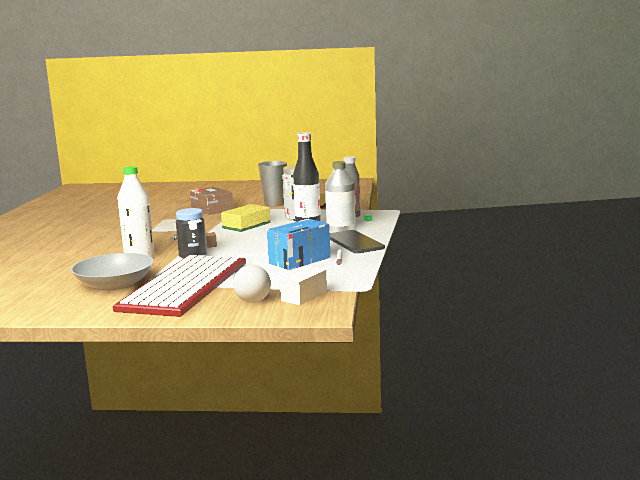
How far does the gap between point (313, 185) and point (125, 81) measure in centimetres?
95.0

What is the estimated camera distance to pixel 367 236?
5.577 ft

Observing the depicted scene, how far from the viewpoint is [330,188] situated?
5.745 ft

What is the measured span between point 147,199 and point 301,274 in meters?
0.43

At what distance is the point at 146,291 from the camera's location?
4.495ft

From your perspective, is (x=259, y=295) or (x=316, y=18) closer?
(x=259, y=295)

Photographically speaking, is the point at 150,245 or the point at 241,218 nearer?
the point at 150,245

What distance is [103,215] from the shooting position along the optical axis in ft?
6.69

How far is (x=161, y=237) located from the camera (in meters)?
1.80

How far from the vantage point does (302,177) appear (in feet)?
5.70

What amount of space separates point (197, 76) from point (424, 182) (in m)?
3.15

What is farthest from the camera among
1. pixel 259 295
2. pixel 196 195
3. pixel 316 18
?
pixel 316 18

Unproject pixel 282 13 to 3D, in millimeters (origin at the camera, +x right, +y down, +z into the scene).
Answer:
(-241, -1457, 4882)

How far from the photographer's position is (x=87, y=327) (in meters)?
1.27

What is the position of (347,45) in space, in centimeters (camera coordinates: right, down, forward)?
(18.1, -127.8, 498.8)

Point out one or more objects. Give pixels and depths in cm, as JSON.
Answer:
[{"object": "phone", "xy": [356, 241], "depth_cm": 166.4}, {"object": "bottle", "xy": [340, 199], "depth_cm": 175.0}]

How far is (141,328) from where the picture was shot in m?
1.26

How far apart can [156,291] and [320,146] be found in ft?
3.69
